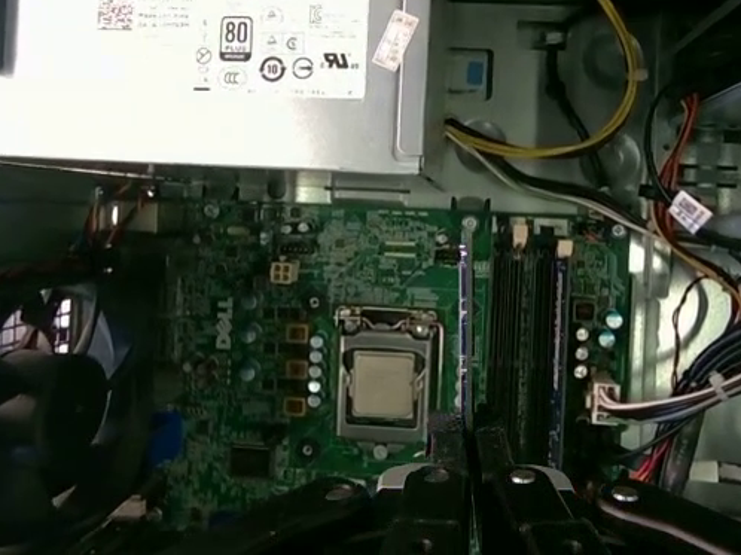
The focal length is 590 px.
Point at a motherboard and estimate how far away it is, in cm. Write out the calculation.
Location: (317, 331)
Endpoints: (168, 363), (624, 372)
Span in pixels = sqrt((624 - 168)**2 + (372 - 363)**2) = 456 px
Physical span ~ 22.9 cm
Depth = focal length * physical span / span in pixels = 590 * 22.9 / 456 = 29.6 cm
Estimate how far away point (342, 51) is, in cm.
15.5
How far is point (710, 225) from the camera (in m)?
0.217
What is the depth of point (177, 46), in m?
0.158
